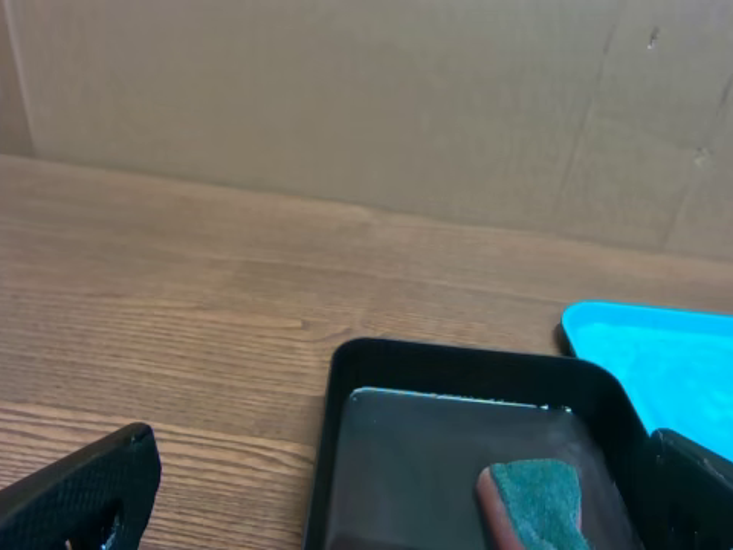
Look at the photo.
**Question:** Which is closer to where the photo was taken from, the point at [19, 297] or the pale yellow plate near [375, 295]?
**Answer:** There isn't a pale yellow plate in this view.

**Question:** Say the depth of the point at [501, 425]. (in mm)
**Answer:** 322 mm

